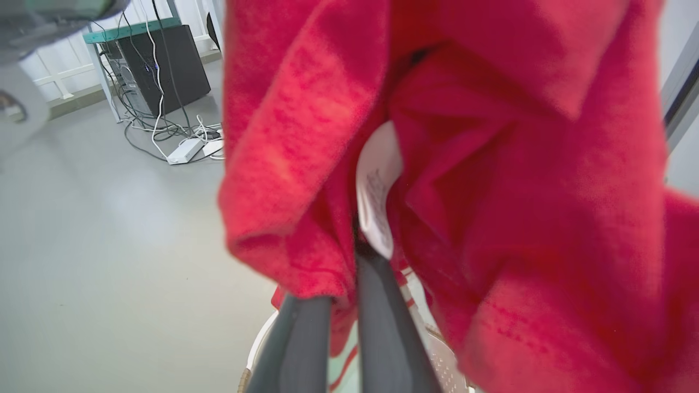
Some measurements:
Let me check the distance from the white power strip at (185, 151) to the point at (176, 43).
3.3 feet
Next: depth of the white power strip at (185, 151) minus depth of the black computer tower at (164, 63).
-1.3 feet
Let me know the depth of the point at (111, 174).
3.8 feet
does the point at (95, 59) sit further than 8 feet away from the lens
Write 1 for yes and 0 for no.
0
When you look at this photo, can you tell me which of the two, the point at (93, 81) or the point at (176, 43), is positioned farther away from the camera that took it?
the point at (93, 81)
